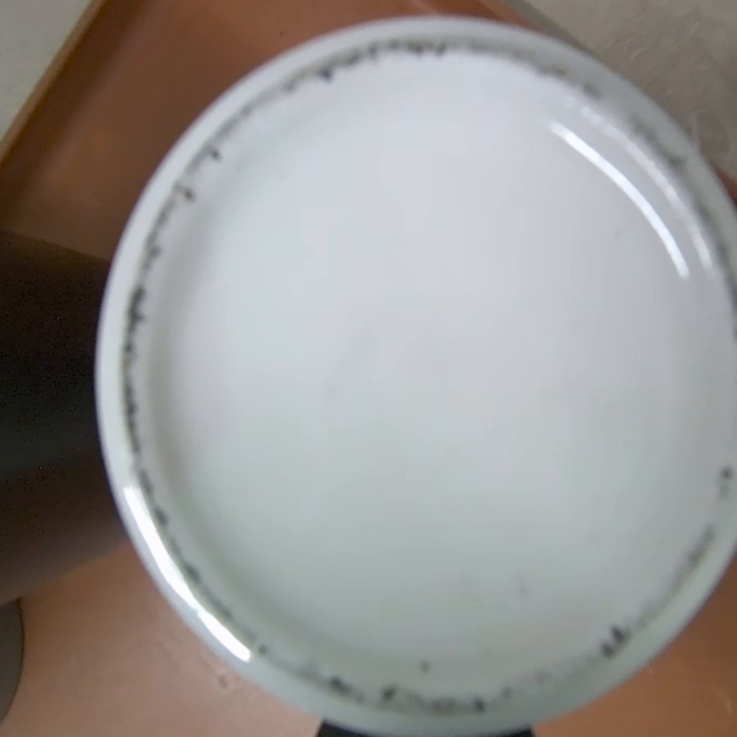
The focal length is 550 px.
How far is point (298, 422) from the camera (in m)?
0.064
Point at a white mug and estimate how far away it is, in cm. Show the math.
Pixel: (434, 356)
Opposite edges: (182, 136), (677, 633)
Size in pixels = √((677 - 182)² + (633 - 136)²) = 701 px
Actual size ≈ 7.5 cm
Distance = focal length · actual size / size in pixels = 550 · 7.5 / 701 = 5.9 cm
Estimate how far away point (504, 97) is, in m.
0.062
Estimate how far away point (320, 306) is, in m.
0.064
